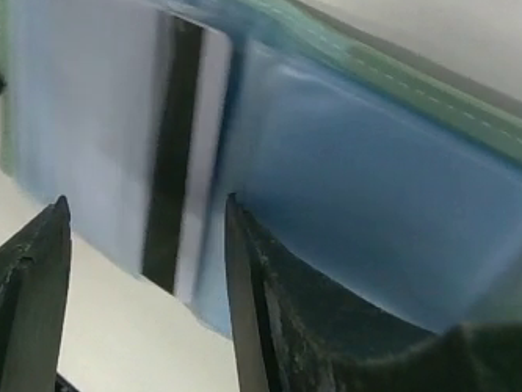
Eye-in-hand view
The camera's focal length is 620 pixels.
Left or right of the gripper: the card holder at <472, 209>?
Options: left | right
right
